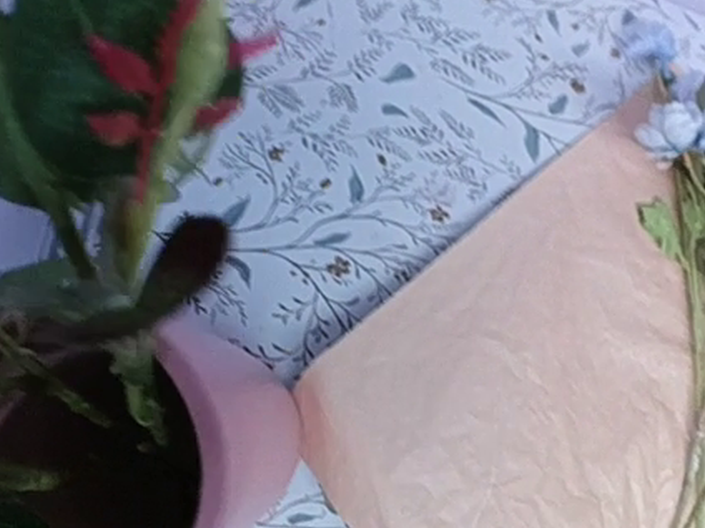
<question>I want the one farther from the camera, the spot at pixel <474, 273> or the spot at pixel <664, 34>. Format: JSON</question>
<answer>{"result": "spot at pixel <664, 34>"}</answer>
<question>how far away is the spot at pixel <629, 186> from the spot at pixel <305, 341>
(in cm) Format: JSON</question>
<answer>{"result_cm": 31.5}</answer>
<question>What depth does the camera see the spot at pixel <645, 321> at (cm)? Format: JSON</question>
<answer>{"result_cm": 43.2}</answer>
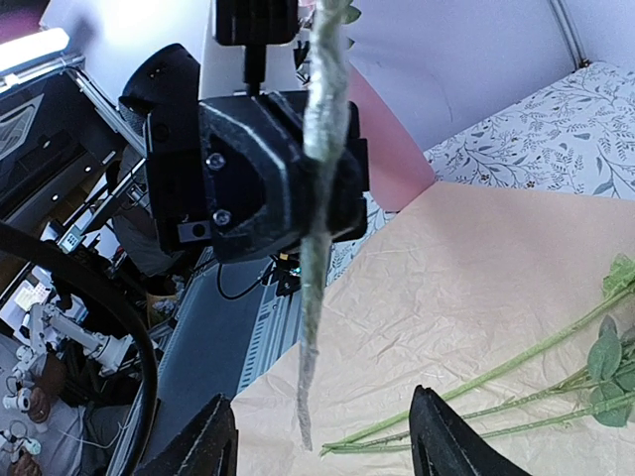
<question>I want the one farther from the camera, the spot at pixel <149, 164> or the spot at pixel <228, 384>. Format: JSON</question>
<answer>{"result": "spot at pixel <228, 384>"}</answer>
<question>how far away is the spot at pixel <149, 164> from the spot at pixel <500, 309>
(in cm) Format: JSON</question>
<answer>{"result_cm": 35.1}</answer>
<question>What depth does the camera see the spot at pixel <39, 170> at (cm)? Format: JSON</question>
<answer>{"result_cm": 374.4}</answer>
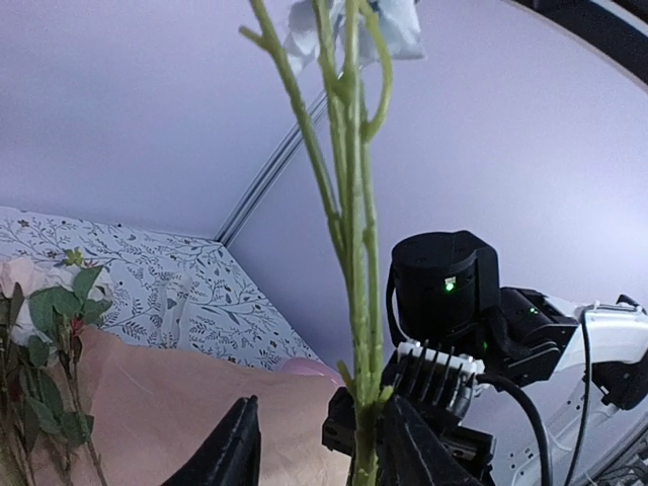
<question>I want the one farther from the camera, the spot at pixel <77, 322> or the spot at pixel <405, 210>. Format: JSON</question>
<answer>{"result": "spot at pixel <405, 210>"}</answer>
<question>how far away is the spot at pixel <77, 322> from the spot at pixel <405, 210>
(in cm) Format: JSON</question>
<answer>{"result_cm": 60.6}</answer>
<question>What depth does the camera see the spot at pixel <422, 322> at (cm)? Format: JSON</question>
<answer>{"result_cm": 21.2}</answer>
